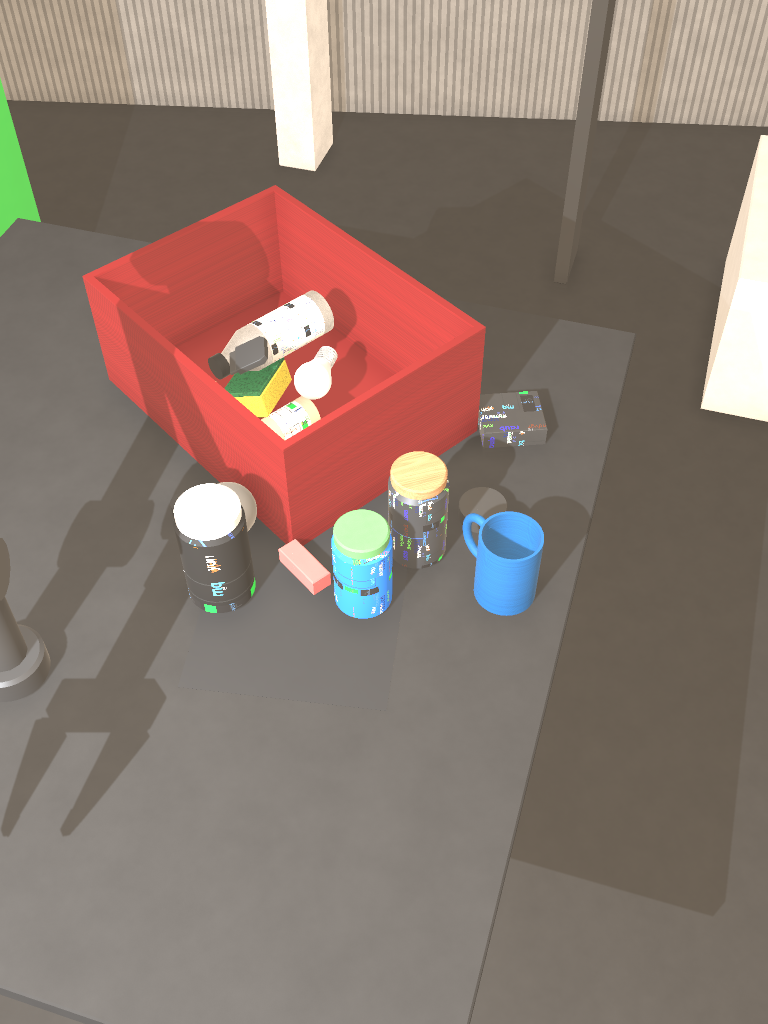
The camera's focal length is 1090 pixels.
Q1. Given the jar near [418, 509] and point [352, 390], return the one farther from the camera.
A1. point [352, 390]

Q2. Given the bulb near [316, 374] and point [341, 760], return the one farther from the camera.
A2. the bulb near [316, 374]

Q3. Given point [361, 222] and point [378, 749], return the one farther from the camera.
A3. point [361, 222]

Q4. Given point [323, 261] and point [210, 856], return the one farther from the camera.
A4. point [323, 261]

